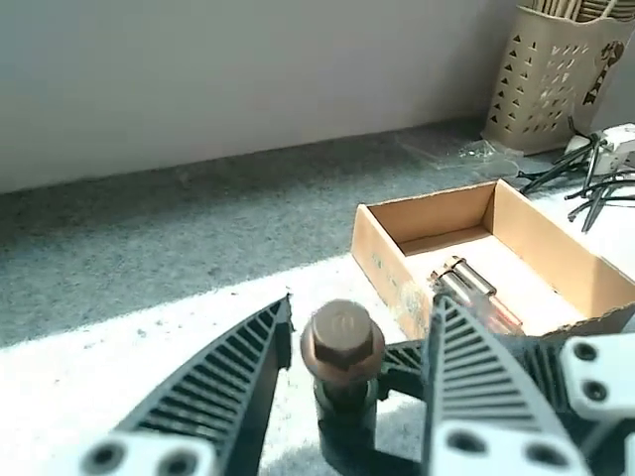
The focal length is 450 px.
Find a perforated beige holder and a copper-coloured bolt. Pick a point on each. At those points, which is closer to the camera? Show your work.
Perforated beige holder: at (559, 59), depth ≈ 48.8 cm
Copper-coloured bolt: at (342, 344), depth ≈ 9.9 cm
Depths: 9.9 < 48.8
Closer: copper-coloured bolt
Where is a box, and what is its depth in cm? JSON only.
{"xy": [557, 285], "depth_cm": 37.3}
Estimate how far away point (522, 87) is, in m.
0.515
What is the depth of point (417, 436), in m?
0.266
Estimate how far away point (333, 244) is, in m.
0.402
